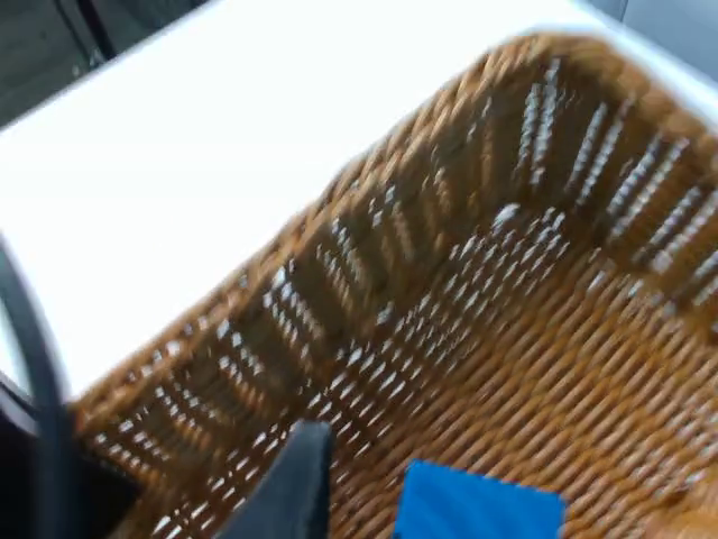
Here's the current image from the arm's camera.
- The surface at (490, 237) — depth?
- 41.6 centimeters.
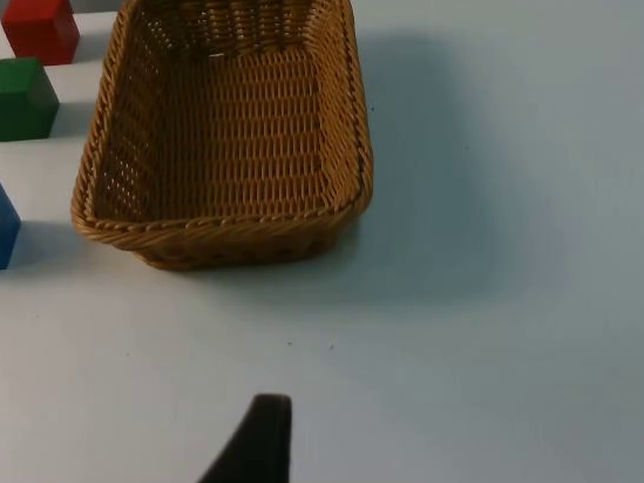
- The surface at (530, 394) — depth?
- 42.7 centimeters.
